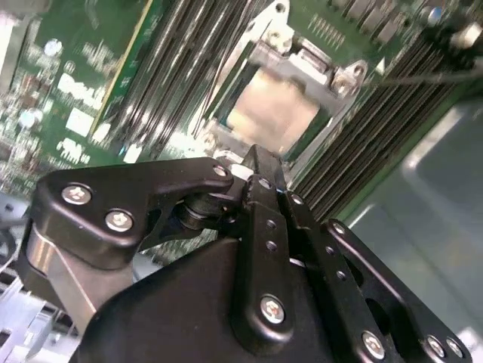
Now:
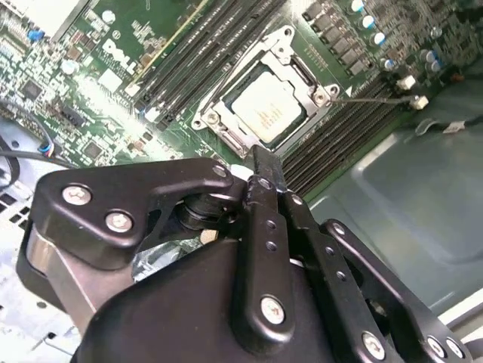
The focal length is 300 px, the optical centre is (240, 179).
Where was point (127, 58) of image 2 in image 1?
[91, 91]
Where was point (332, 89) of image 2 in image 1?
[356, 70]
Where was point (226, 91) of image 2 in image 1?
[217, 105]
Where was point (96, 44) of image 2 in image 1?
[51, 85]
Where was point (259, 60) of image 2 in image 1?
[249, 57]
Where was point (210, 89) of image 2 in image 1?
[197, 106]
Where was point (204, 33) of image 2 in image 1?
[171, 39]
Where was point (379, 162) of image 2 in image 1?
[438, 150]
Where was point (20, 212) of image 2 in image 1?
hidden
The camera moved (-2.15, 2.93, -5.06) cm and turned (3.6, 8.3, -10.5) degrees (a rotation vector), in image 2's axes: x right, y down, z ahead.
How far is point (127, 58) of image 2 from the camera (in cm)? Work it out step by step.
Same point in image 1: (91, 91)
Lens distortion: small
Corrected for the turn = (91, 91) rotated by (-3.6, -8.3, 10.5) degrees = (55, 73)
Parallax in x = 55 - 127 = -72 px
Pixels from centre = 55 - 240 = -185 px
Depth = (focal length * move right - pixels from centre * move ahead) / parallax = (300 * (-2.15) - (-185) * (-5.06)) / (-72) = (-645 - 936.1) / (-72) = -1581.1 / (-72) = 22.0 cm
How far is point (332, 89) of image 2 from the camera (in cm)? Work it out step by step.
Same point in image 1: (356, 70)
Lens distortion: small
Corrected for the turn = (356, 70) rotated by (-3.6, -8.3, 10.5) degrees = (322, 113)
Parallax in y = 113 - 89 = 24 px
Pixels from centre = 113 - 179 = -66 px
Depth = (focal length * move down - pixels from centre * move ahead) / parallax = (300 * 2.93 - (-66) * (-5.06)) / 24 = (879 - 333.96) / 24 = 545.04 / 24 = 22.7 cm
